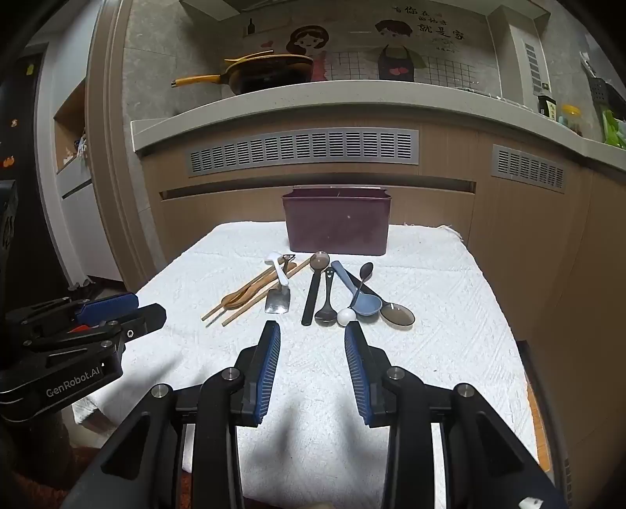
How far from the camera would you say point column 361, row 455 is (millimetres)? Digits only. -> 140
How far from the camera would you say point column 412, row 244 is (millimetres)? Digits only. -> 442
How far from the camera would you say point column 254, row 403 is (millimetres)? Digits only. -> 68
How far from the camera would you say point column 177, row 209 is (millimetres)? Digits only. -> 646
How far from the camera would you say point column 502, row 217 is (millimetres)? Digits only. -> 460
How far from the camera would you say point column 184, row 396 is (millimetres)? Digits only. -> 68
